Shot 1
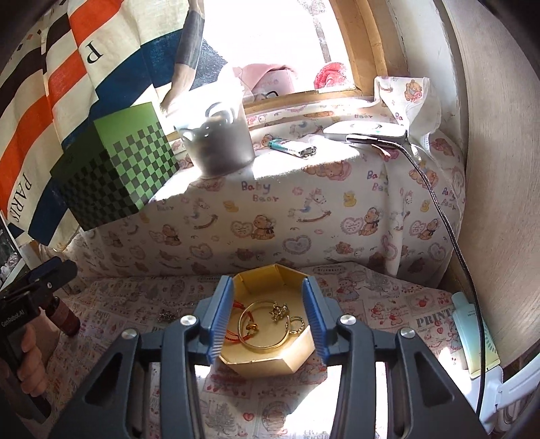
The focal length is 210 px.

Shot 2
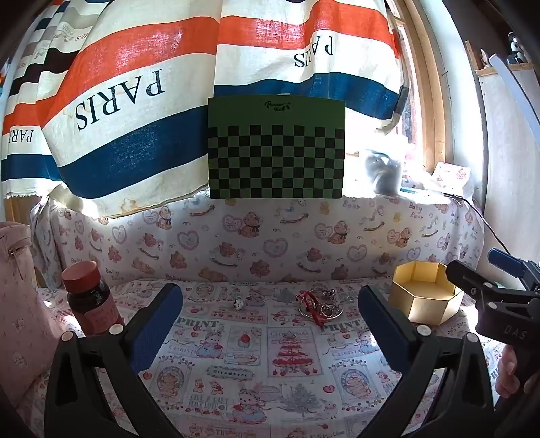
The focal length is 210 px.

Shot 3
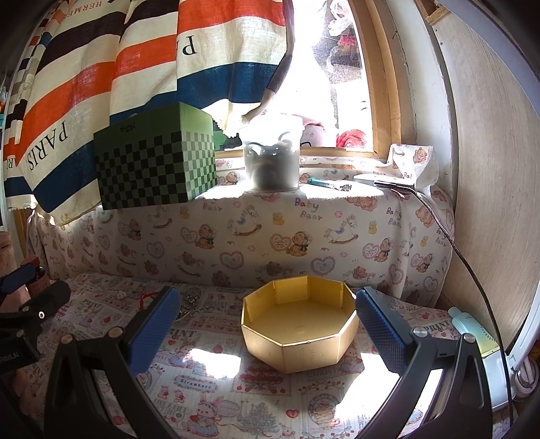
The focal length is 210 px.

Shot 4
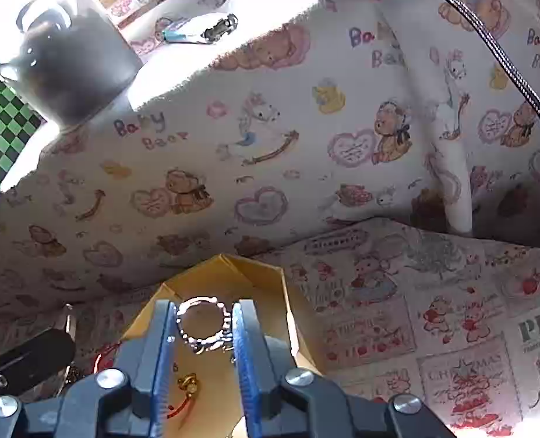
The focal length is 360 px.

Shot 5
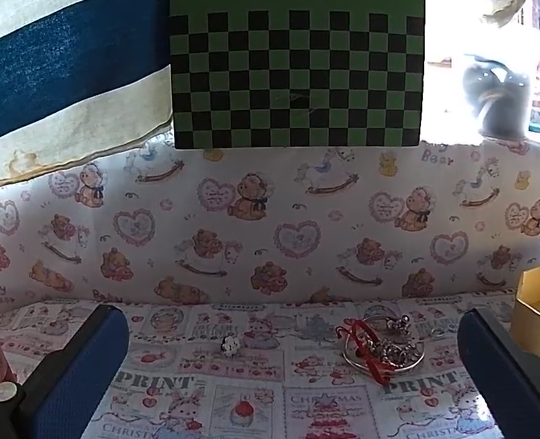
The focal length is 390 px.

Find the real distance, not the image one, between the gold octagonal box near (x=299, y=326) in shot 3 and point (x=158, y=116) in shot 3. Looks like 0.31 meters.
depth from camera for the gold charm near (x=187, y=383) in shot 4 Roughly 0.20 meters from the viewpoint.
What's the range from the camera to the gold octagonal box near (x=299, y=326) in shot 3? That's 0.22 meters.
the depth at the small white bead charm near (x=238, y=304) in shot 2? 0.26 meters, roughly.
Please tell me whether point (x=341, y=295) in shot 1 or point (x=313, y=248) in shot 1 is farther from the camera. Point (x=313, y=248) in shot 1, I'd say.
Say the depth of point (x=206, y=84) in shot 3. Close to 0.26 meters.
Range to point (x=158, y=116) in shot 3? The depth is 0.21 meters.
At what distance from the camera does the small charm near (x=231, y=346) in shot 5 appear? Approximately 0.26 meters.
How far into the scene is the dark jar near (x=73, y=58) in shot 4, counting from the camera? Depth: 0.17 meters.
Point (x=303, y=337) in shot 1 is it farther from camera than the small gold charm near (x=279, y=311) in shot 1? no
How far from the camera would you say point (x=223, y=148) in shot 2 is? Approximately 0.24 meters.
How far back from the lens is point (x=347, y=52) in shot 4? About 0.16 meters from the camera.
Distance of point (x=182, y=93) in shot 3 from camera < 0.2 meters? no
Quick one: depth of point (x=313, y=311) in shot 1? Point (x=313, y=311) in shot 1 sits about 0.09 meters away.
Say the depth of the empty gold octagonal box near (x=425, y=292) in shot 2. I'd say 0.25 meters.
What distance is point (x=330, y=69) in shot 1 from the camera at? I'd estimate 0.34 meters.
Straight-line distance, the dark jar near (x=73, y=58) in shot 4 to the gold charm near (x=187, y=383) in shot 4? My estimate is 0.21 meters.
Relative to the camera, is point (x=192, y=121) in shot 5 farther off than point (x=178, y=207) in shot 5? no
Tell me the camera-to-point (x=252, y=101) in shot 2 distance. That's 0.22 meters.
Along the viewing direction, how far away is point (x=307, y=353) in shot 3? 0.15 meters from the camera.
